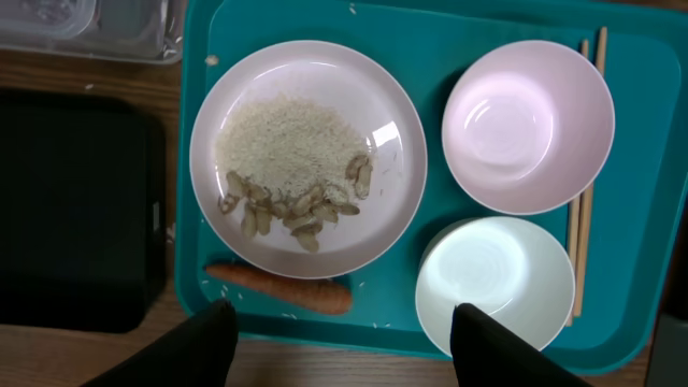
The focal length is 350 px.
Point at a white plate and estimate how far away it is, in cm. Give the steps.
Location: (318, 71)
Edges: (224, 75), (392, 243)
Size in the image = sqrt((392 - 224)**2 + (243 - 75)**2) = 238 px
Actual size ~ 18.7 cm
Distance = focal length * actual size / size in the image = 350 * 18.7 / 238 = 27.5 cm
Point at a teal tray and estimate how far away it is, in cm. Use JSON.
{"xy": [426, 37], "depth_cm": 27.7}
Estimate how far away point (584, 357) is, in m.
0.31
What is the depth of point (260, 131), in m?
0.28
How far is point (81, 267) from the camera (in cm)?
31.0
